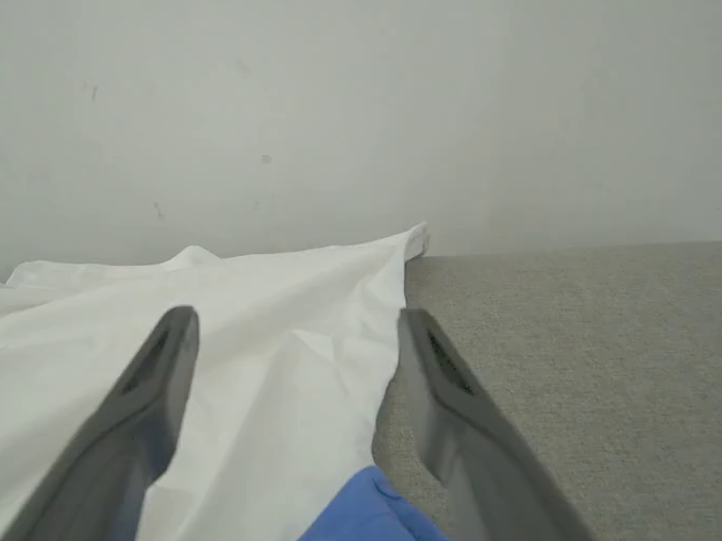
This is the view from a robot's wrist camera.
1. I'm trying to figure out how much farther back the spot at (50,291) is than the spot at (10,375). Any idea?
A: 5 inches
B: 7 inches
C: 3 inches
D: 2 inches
C
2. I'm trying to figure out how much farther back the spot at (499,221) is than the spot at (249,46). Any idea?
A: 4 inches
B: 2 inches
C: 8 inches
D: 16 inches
A
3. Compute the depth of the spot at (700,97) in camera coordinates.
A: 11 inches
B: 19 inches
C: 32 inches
B
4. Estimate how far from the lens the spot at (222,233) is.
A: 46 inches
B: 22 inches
B
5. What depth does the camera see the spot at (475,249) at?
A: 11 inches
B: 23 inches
B
